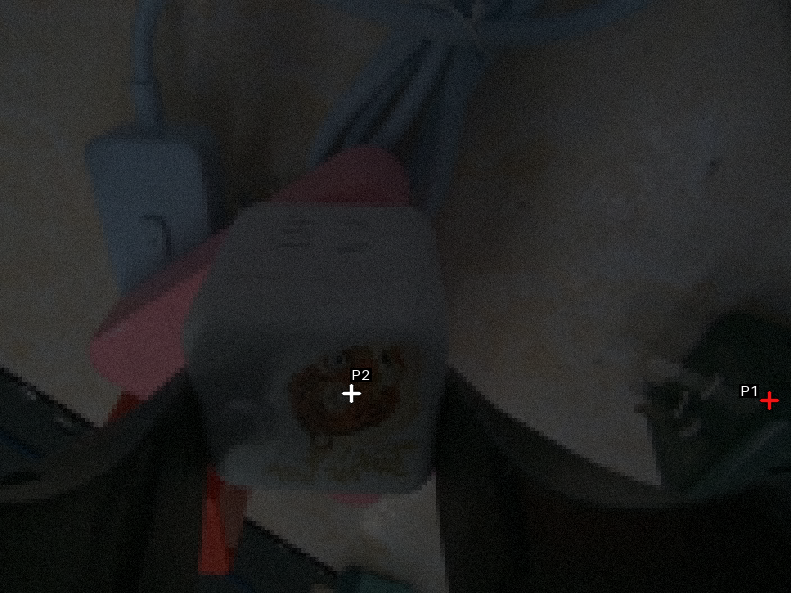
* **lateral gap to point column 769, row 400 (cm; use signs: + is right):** 12.7
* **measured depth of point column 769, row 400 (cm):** 15.1
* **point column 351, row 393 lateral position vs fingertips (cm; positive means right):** 0.6
